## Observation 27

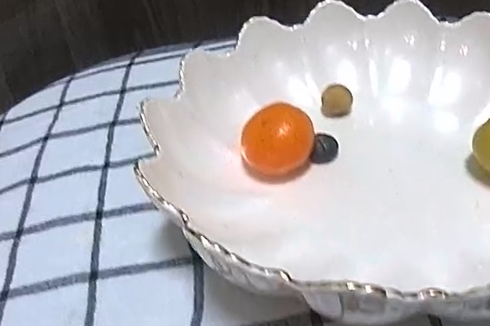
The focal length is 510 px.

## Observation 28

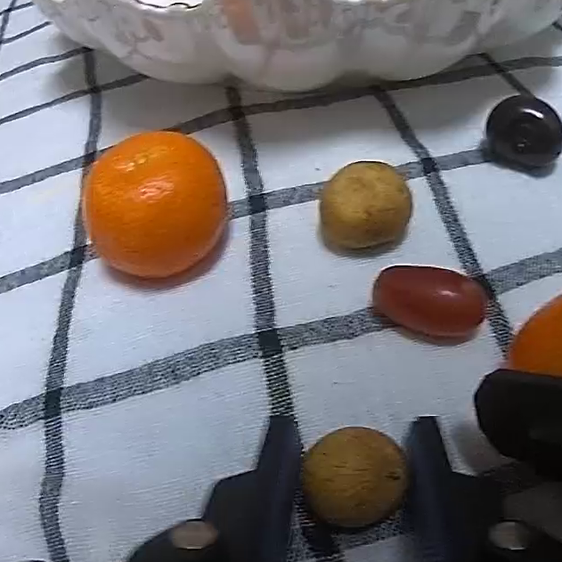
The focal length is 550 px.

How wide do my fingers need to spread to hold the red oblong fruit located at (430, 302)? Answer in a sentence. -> The span of the red oblong fruit located at (430, 302) from edge to edge is 0.7 inches.
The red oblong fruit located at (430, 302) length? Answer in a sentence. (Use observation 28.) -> Lengthwise, the red oblong fruit located at (430, 302) comes in at around 1.2 inches.
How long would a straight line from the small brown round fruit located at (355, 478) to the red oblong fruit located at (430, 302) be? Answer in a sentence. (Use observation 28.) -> Between the small brown round fruit located at (355, 478) and the red oblong fruit located at (430, 302), the distance is 2.1 inches.
